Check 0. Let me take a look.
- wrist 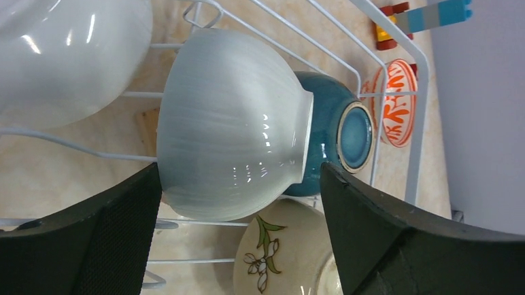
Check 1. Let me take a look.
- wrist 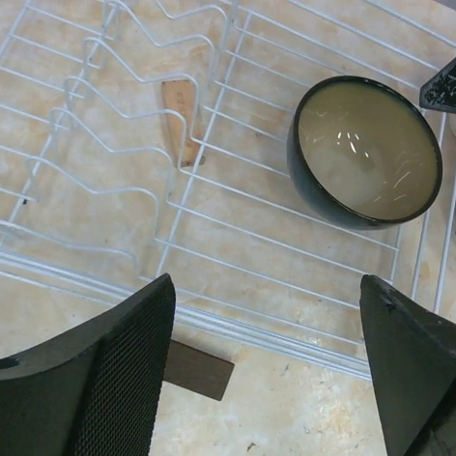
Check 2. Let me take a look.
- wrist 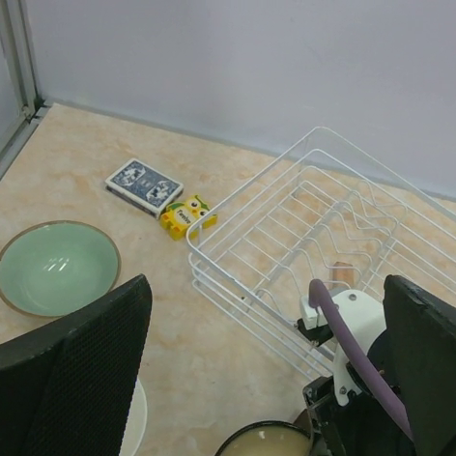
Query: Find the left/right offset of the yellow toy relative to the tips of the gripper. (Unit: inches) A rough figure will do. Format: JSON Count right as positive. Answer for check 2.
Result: {"right_in": -4}
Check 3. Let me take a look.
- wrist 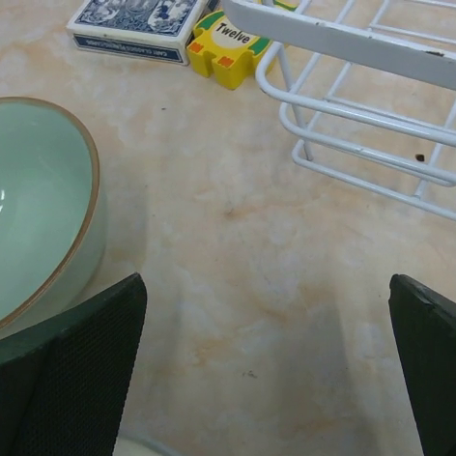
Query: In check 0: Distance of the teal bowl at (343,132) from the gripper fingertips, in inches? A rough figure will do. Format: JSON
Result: {"value_in": 5}
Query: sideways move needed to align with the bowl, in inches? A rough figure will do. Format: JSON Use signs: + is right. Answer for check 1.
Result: {"right_in": 3}
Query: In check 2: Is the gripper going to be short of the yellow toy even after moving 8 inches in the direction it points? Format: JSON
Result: {"value": true}
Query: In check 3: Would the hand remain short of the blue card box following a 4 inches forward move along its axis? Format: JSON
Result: {"value": true}
